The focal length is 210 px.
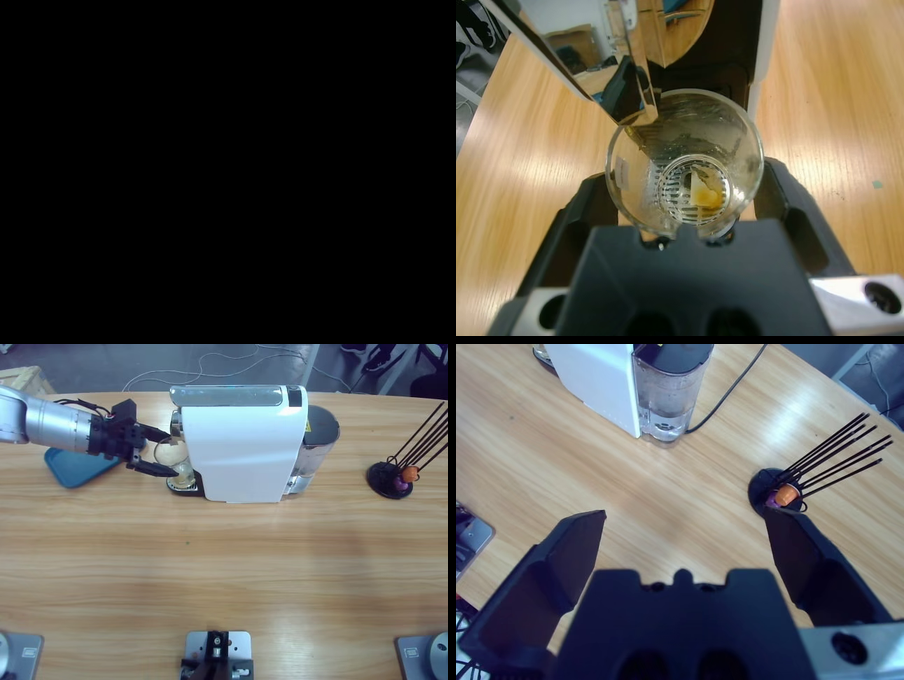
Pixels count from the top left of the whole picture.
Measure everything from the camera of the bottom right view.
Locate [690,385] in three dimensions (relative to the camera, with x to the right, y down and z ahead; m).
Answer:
(0.007, -0.176, 0.269)

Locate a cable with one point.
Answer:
(736,382)

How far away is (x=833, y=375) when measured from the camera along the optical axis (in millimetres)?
1539

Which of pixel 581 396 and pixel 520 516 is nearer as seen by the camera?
pixel 520 516

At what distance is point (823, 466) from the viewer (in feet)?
1.458

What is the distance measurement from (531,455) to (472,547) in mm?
176

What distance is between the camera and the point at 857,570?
16.04 inches

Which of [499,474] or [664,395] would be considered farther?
[499,474]

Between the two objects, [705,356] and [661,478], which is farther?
[661,478]

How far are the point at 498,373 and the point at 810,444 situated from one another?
65.1 cm

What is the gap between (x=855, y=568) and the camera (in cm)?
40.8

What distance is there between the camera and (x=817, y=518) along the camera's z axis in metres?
0.418

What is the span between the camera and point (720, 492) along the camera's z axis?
400 millimetres

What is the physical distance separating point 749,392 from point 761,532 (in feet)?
1.012

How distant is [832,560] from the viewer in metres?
0.070

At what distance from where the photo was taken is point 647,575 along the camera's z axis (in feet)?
1.150

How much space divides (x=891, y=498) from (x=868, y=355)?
2084 mm

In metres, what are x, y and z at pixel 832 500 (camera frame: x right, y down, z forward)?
(0.305, -0.044, 0.430)
